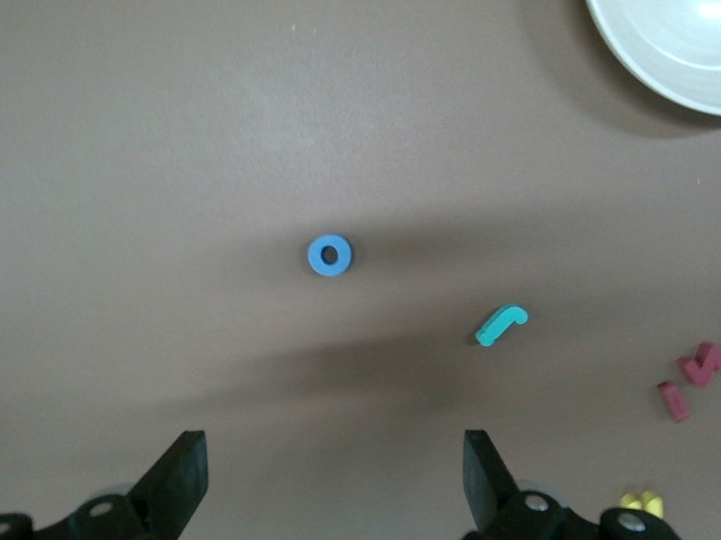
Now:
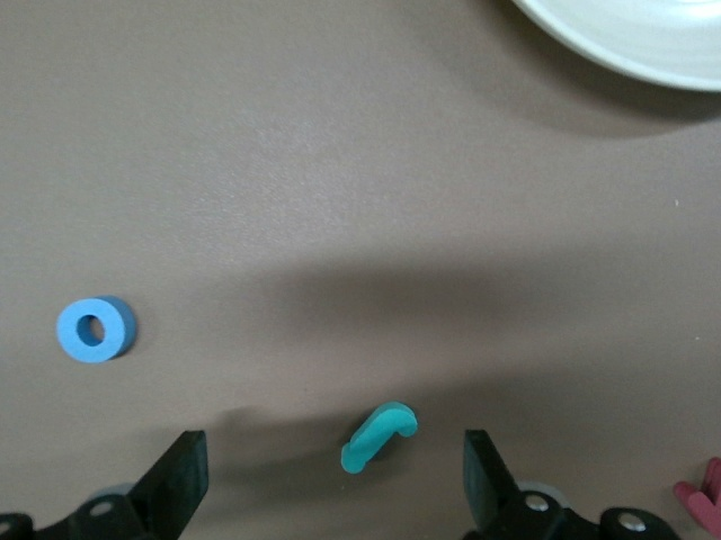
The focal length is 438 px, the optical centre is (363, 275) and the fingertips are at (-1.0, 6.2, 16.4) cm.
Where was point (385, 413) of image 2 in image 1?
[507, 310]
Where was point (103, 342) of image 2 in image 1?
[336, 262]
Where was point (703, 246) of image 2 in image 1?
[712, 210]
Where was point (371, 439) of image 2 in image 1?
[497, 326]
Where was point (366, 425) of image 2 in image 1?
[494, 318]
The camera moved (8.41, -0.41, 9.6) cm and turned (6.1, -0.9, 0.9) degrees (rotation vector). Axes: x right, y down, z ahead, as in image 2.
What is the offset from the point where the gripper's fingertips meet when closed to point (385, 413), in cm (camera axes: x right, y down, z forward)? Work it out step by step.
Match in image 1: (507, 310)
Lens distortion: small
Without the rotation = (507, 310) rotated by (-6.1, 0.9, -0.9) degrees = (518, 355)
Shift in x = 518 - 385 = 133 px
Pixels from centre = 518 - 363 = 155 px
Depth = (focal length * move right - pixels from centre * move ahead) / shift = (438 * 8.41 - 155 * 9.6) / 133 = (3683.58 - 1488) / 133 = 2195.58 / 133 = 16.5 cm
Right of the camera = (x - centre x) * depth / focal length = (385 - 363) * 16.5 / 438 = 0.8 cm
Down from the camera = (y - centre y) * depth / focal length = (413 - 275) * 16.5 / 438 = 5.2 cm
From the fingertips = (right, down, depth) - fingertips = (0.8, 5.2, 16.5) - (-1.0, 6.2, 16.4) = (1.8, -1.0, 0.1) cm
Between the fingers? yes
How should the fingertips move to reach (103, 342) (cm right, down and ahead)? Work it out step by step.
Match in image 1: (336, 262)
Lens distortion: small
Without the rotation = (336, 262) rotated by (-6.1, 0.9, -0.9) degrees = (343, 309)
Shift in x = 343 - 103 = 240 px
Pixels from centre = 343 - 363 = -20 px
Depth = (focal length * move right - pixels from centre * move ahead) / shift = (438 * 8.41 - (-20) * 9.6) / 240 = (3683.58 - (-192)) / 240 = 3875.58 / 240 = 16.1 cm
Right of the camera = (x - centre x) * depth / focal length = (103 - 363) * 16.1 / 438 = -9.6 cm
Down from the camera = (y - centre y) * depth / focal length = (342 - 275) * 16.1 / 438 = 2.5 cm
From the fingertips = (right, down, depth) - fingertips = (-9.6, 2.5, 16.1) - (-1.0, 6.2, 16.4) = (-8.6, -3.7, -0.3) cm
Between the fingers? no
